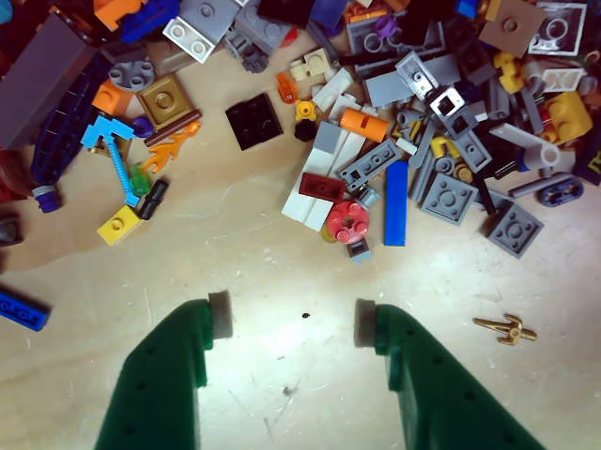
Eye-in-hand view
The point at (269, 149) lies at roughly 15.2 cm from the camera.
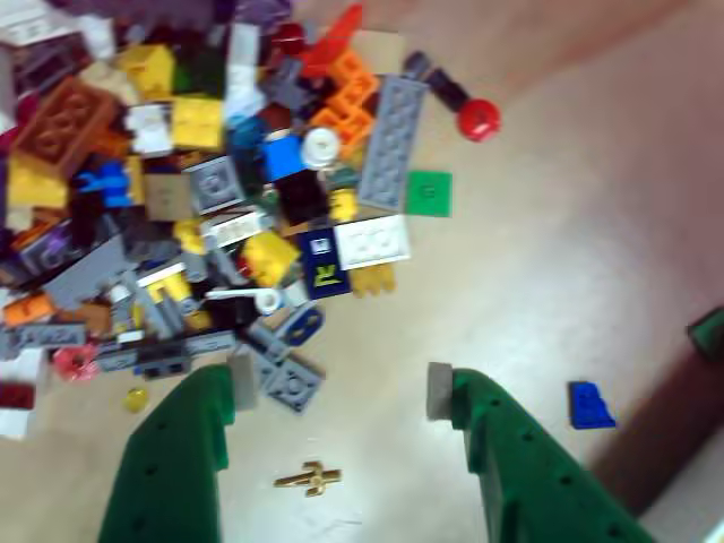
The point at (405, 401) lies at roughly 19.1 cm from the camera.
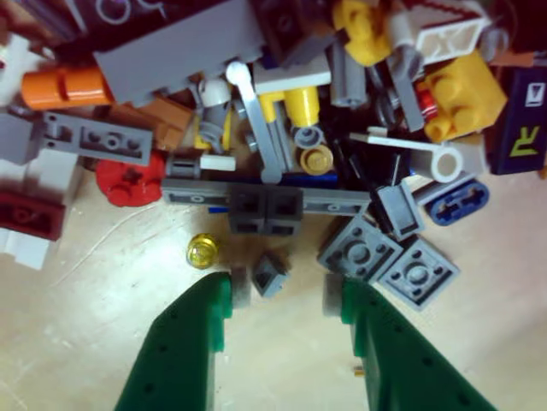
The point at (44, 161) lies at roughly 5.3 cm from the camera.
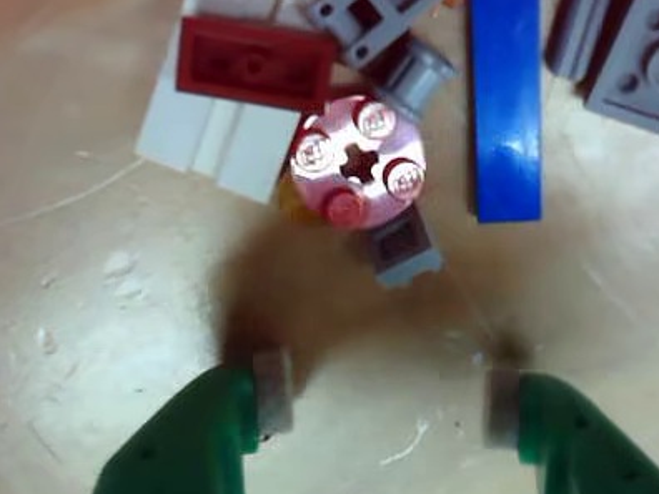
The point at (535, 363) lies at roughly 12.4 cm from the camera.
